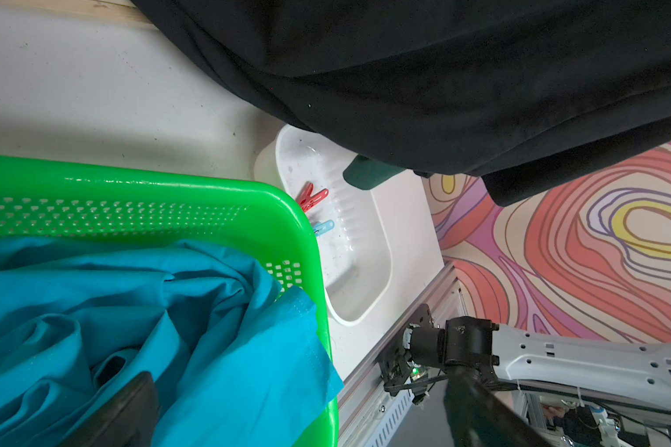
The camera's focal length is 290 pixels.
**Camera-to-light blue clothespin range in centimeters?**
~41.4 centimetres

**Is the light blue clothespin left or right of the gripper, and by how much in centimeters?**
Right by 4.2 centimetres

